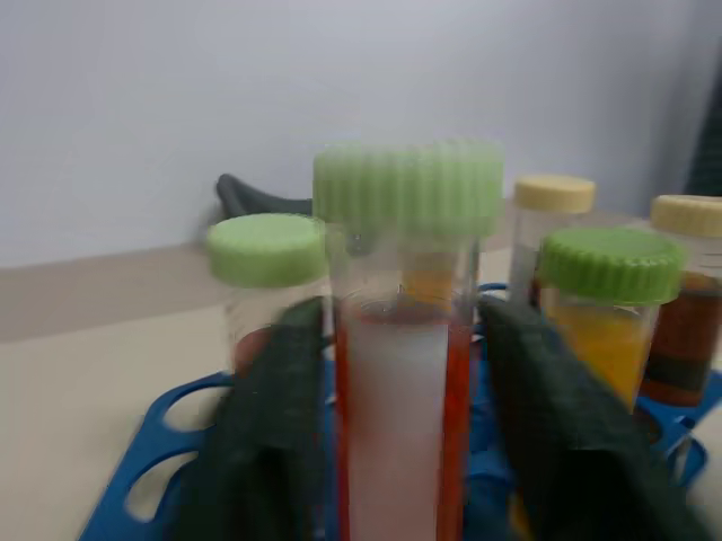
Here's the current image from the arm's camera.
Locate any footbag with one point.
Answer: footbag not found
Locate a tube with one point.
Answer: <401, 395>
